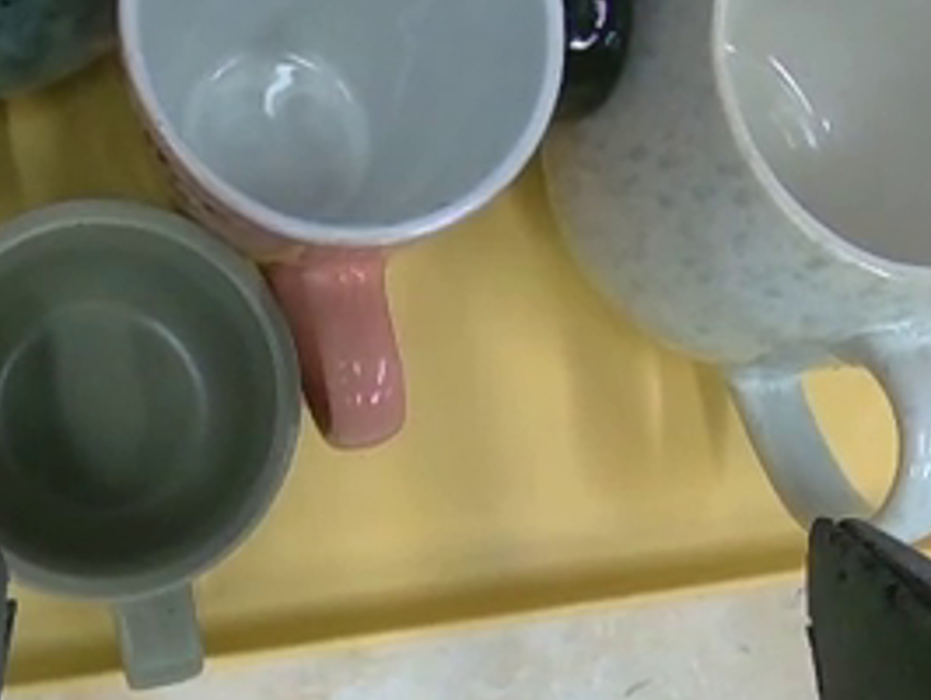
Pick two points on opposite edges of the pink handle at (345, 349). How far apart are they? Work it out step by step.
Actual size ≈ 1.6 cm
Edge pixels: (299, 355), (393, 343)
Size in pixels = √((393 - 299)² + (355 - 343)²) = 95 px
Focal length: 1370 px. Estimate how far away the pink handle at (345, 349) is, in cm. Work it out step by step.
Depth = focal length · actual size / size in pixels = 1370 · 1.6 / 95 = 23.1 cm
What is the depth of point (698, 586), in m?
0.295
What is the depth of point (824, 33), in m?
0.283
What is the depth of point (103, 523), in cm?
26.4
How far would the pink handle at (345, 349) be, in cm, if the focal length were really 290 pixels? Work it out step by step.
Depth = focal length · actual size / size in pixels = 290 · 1.6 / 95 = 4.9 cm
